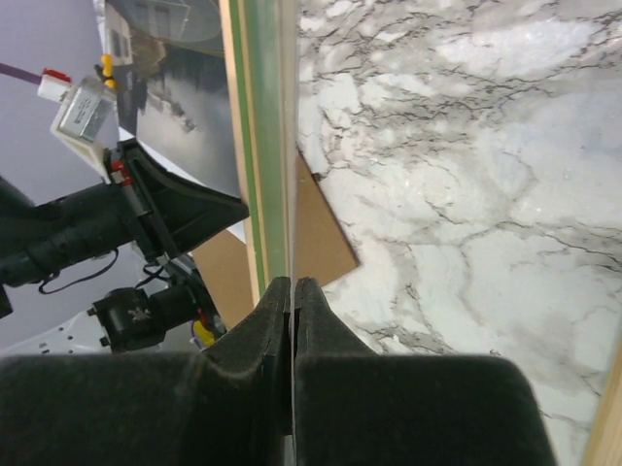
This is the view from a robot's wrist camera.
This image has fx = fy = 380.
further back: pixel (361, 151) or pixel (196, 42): Pixel (196, 42).
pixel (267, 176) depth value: 37.7 cm.
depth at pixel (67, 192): 70.2 cm.
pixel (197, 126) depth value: 45.6 cm.
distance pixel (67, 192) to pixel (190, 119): 39.4 cm.
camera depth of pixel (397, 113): 25.5 cm.
